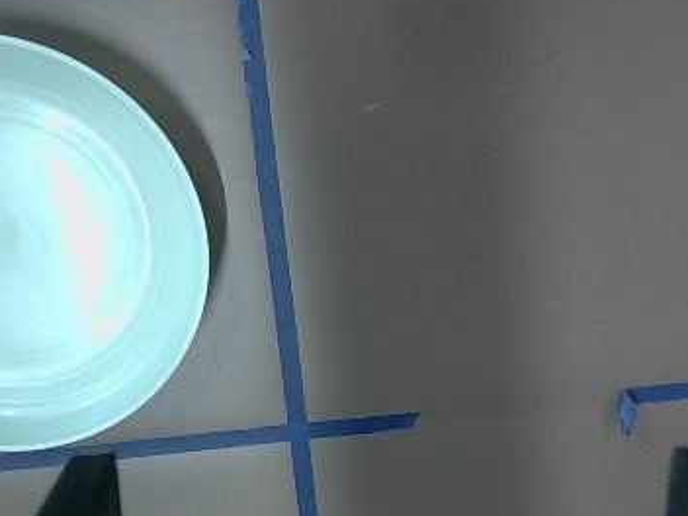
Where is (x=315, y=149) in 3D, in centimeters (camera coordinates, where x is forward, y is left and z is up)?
(42.4, 1.3, 5.0)

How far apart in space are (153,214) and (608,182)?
215mm

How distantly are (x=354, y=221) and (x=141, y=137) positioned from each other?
10.7cm

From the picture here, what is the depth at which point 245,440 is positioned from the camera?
18.73 inches

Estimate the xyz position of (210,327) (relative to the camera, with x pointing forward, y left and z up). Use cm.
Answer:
(45.3, 6.6, -3.4)

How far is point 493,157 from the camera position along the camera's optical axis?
1.408ft

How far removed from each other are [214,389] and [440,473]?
129 mm

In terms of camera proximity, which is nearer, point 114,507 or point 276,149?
point 114,507

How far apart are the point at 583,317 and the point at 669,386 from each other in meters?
0.062

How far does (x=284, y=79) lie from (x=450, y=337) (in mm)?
153

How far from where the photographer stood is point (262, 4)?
1.315 feet

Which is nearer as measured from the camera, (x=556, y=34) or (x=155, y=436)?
(x=556, y=34)

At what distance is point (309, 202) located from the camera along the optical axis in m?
0.433

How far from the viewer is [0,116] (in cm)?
40.5

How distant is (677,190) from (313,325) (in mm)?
187

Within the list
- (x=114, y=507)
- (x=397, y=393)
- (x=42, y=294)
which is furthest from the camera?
(x=397, y=393)

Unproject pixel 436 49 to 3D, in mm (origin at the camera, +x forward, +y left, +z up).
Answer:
(411, -42, 94)

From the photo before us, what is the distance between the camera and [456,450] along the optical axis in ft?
1.587

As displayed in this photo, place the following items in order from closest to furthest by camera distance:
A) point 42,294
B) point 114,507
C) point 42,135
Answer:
point 114,507, point 42,135, point 42,294

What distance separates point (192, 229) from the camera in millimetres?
416

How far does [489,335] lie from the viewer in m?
0.461

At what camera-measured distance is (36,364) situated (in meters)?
0.447
